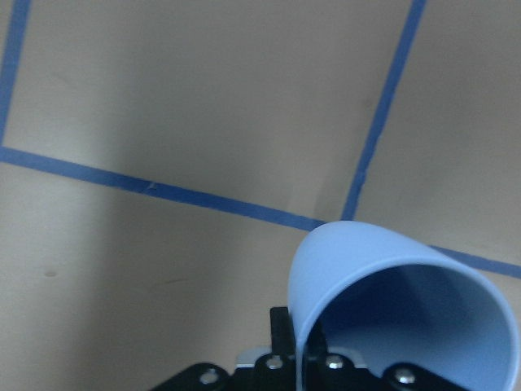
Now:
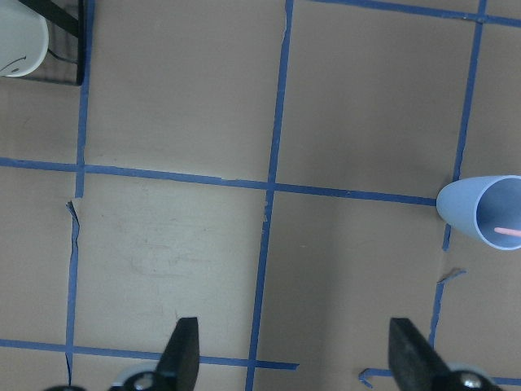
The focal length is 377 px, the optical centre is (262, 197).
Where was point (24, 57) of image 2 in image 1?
out of view
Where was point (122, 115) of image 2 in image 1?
out of view
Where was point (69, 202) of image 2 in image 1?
out of view
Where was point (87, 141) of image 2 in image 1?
out of view
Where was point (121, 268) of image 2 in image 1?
out of view
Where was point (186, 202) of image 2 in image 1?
out of view
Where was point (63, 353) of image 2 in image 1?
out of view
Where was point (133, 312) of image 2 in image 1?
out of view
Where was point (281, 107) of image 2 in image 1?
out of view
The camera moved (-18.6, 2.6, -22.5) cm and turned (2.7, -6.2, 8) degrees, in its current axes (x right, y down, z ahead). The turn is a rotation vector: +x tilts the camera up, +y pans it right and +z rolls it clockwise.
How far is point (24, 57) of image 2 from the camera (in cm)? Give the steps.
Match in image 1: out of view, so can't triangulate
Depth by eye ≈ 36.3 cm
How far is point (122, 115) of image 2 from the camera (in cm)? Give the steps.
Match in image 1: out of view, so can't triangulate
Depth by eye ≈ 46.7 cm
